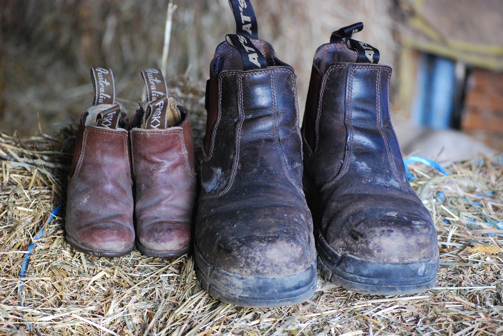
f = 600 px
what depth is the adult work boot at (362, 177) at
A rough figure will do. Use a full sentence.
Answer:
The z-distance from the camera to the adult work boot at (362, 177) is 61 centimeters.
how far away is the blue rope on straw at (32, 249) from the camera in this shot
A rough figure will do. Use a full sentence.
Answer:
The blue rope on straw at (32, 249) is at a depth of 61 centimeters.
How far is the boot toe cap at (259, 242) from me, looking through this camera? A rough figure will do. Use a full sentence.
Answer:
The boot toe cap at (259, 242) lies at roughly 54 centimeters from the camera.
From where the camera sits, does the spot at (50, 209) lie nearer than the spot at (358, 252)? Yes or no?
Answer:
no
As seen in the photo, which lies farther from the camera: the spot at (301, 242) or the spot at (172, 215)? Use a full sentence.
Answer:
Ranking the spot at (301, 242) and the spot at (172, 215) by depth, the farther comes out as the spot at (172, 215).
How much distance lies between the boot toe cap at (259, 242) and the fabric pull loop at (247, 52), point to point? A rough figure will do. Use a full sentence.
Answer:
The actual distance between the boot toe cap at (259, 242) and the fabric pull loop at (247, 52) is close to 19 centimeters.
